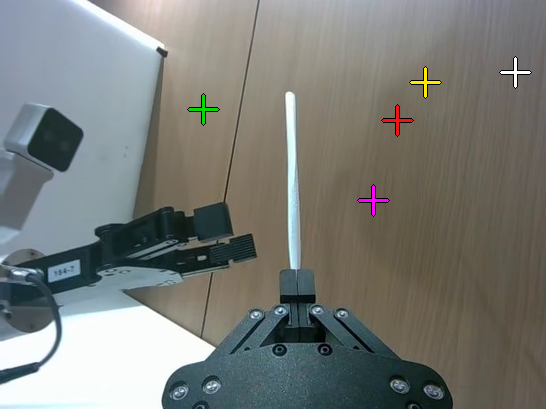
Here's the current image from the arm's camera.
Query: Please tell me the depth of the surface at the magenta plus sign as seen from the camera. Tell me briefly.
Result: The surface at the magenta plus sign sits about 504 mm away.
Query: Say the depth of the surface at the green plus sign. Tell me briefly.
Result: The depth is 824 mm.
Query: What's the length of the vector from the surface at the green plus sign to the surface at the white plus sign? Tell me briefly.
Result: Roughly 631 mm.
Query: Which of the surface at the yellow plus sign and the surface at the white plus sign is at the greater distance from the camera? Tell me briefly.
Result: The surface at the yellow plus sign is further.
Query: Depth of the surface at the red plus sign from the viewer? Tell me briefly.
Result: 492 mm, roughly.
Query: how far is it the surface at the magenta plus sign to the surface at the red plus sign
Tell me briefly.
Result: Best guess: 123 mm.
